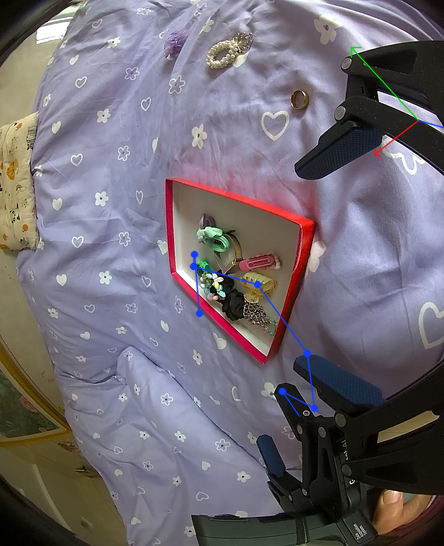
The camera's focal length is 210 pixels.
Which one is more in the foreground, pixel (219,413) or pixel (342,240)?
pixel (342,240)
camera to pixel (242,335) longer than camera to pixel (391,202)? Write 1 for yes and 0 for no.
1
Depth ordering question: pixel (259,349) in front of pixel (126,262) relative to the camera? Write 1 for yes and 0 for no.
1
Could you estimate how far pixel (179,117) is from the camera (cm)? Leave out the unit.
29.8
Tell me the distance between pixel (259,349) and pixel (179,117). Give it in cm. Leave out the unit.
41.9
